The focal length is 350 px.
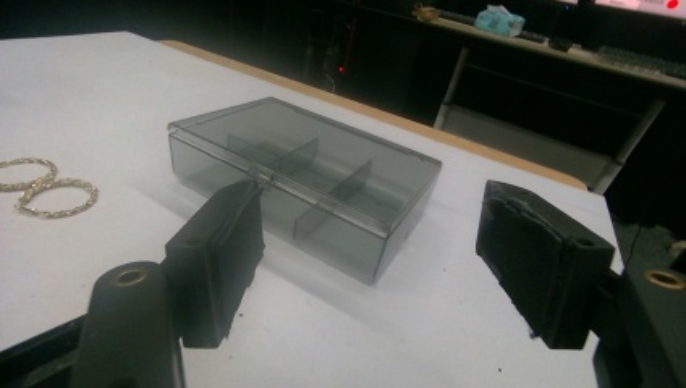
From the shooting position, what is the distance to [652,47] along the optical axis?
4.301ft

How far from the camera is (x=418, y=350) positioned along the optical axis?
0.650ft

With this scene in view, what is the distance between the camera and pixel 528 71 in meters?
1.48

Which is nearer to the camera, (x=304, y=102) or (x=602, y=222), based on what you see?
(x=602, y=222)

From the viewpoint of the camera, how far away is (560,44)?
1.16 metres

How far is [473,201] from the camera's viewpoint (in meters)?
0.35

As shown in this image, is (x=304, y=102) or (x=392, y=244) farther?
(x=304, y=102)

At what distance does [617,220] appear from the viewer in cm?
170.4

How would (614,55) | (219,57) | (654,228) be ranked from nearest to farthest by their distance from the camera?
(219,57), (614,55), (654,228)

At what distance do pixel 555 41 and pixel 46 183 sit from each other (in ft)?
4.71

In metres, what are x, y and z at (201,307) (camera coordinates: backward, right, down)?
(-0.068, -0.027, 0.022)

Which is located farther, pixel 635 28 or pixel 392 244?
pixel 635 28

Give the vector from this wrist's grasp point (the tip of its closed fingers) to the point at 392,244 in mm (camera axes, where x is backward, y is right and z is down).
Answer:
(-113, 23, 26)

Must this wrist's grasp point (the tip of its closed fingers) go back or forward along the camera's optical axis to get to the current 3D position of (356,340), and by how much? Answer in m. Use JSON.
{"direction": "forward", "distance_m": 0.084}

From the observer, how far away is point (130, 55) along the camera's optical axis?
535 mm

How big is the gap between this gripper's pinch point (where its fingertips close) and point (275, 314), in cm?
11.8

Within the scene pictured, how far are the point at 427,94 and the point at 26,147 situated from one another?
160.8cm

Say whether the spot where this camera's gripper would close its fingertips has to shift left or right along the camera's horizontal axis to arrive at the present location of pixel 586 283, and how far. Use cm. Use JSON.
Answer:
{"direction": "right", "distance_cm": 3.8}

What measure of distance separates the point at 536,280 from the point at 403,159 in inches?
8.77

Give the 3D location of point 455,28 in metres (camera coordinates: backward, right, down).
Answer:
(-1.097, 0.355, -0.519)

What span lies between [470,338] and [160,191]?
0.803 ft

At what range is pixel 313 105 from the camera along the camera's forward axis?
49.4cm

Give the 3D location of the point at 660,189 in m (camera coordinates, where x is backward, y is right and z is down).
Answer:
(-1.461, 1.333, -0.016)

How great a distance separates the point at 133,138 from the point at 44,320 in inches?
8.08

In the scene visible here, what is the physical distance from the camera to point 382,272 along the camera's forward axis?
236 mm

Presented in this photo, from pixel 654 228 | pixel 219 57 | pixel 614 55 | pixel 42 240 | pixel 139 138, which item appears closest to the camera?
pixel 42 240

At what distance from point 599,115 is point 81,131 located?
1.72 metres
